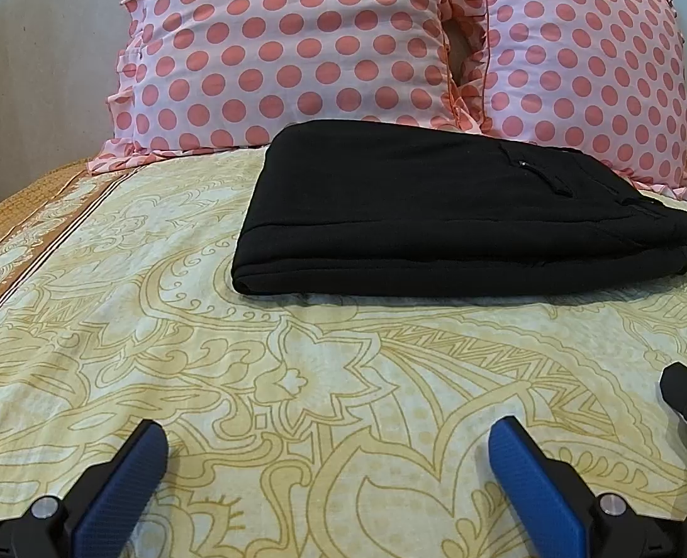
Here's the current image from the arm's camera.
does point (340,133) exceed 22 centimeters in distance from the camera Yes
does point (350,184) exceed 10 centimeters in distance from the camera Yes
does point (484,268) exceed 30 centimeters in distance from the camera No
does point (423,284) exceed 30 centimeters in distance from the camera No
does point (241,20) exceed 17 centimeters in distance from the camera Yes
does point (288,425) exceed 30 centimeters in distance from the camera No
